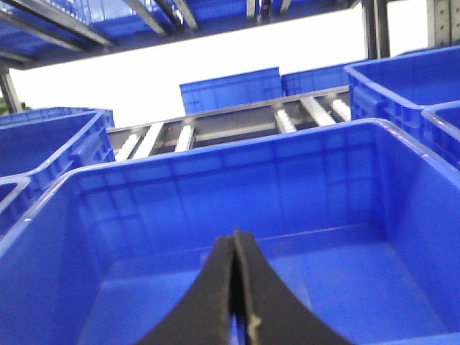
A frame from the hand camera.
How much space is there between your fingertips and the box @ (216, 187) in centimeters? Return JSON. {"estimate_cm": 36.0}
